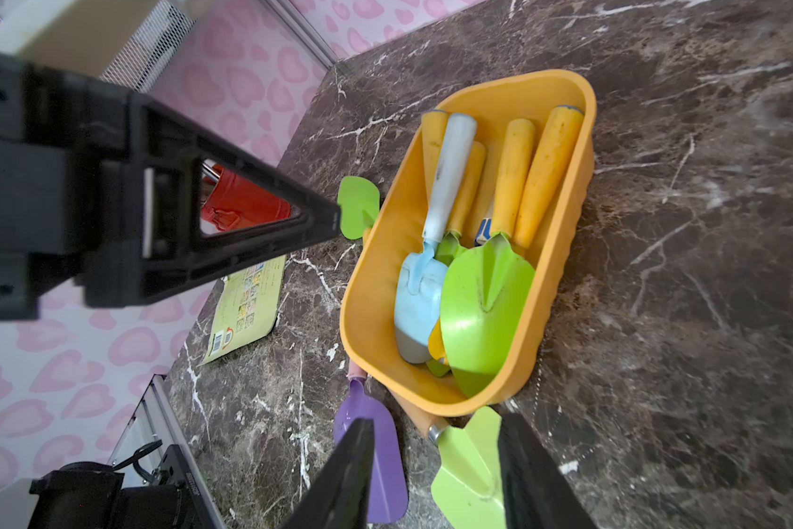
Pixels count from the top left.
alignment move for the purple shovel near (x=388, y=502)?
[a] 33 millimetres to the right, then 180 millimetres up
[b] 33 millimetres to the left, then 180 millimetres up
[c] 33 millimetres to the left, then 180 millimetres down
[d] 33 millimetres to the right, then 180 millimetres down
[c]
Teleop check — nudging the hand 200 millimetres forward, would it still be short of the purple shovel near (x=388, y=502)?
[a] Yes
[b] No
[b]
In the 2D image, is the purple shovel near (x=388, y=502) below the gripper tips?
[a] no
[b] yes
[b]
